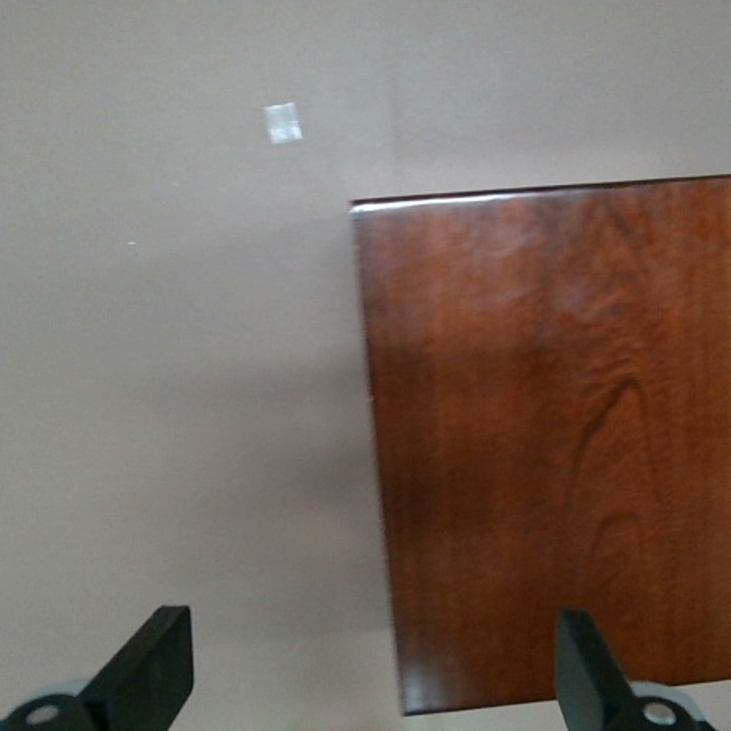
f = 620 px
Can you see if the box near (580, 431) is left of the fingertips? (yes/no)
No
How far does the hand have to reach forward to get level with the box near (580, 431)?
Around 217 millimeters
